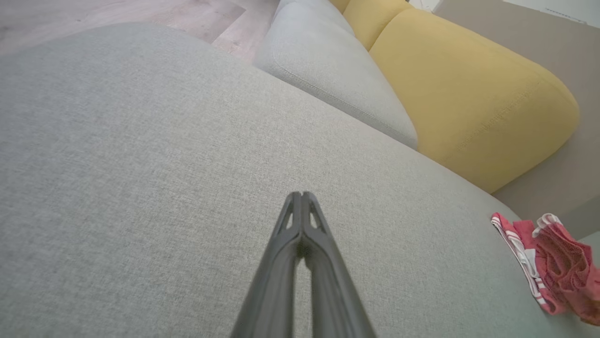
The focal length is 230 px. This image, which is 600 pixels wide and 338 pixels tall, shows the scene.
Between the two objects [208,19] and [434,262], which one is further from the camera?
[208,19]

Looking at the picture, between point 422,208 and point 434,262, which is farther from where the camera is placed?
point 422,208

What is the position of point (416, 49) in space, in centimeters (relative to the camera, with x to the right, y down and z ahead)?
(52.8, -58.4, 101.8)

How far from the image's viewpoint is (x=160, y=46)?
1.034 feet

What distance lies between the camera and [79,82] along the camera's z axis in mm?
211

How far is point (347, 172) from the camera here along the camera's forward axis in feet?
0.996

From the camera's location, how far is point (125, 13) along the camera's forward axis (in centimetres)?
102.9

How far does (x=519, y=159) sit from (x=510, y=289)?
1.822ft

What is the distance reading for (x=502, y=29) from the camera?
3.286ft

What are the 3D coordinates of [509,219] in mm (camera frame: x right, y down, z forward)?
(502, 99, 530)

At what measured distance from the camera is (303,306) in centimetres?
17.6

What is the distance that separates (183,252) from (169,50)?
299 millimetres

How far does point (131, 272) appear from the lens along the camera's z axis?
0.141 m

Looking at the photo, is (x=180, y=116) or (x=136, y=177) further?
(x=180, y=116)

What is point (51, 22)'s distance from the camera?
76.0 cm

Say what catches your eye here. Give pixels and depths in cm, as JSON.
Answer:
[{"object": "garment", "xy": [553, 262], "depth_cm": 35.5}]

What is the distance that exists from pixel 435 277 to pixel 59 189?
353 mm

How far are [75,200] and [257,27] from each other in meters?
2.059
